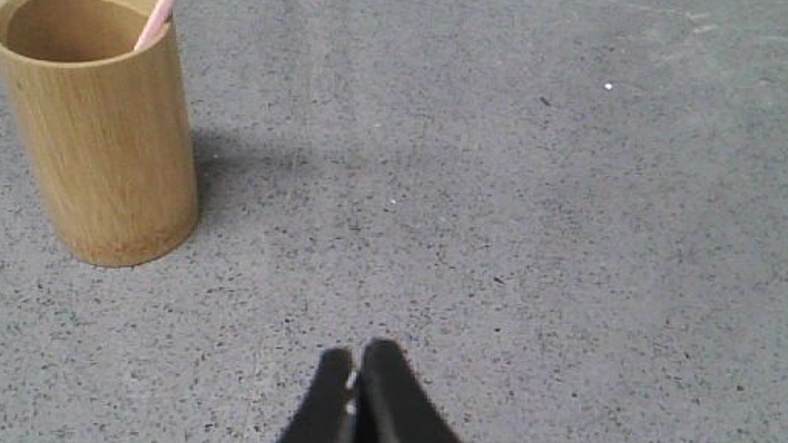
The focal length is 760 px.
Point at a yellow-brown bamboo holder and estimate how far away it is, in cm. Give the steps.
Pixel: (99, 104)
Endpoints: (25, 143), (183, 89)
Size in the image = √((183 - 25)² + (143 - 89)²) = 167 px
Real size ≈ 7.6 cm
Depth = focal length · real size / size in the image = 760 · 7.6 / 167 = 34.6 cm
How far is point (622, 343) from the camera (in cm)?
39.0
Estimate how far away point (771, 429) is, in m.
0.359
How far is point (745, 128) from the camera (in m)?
0.527
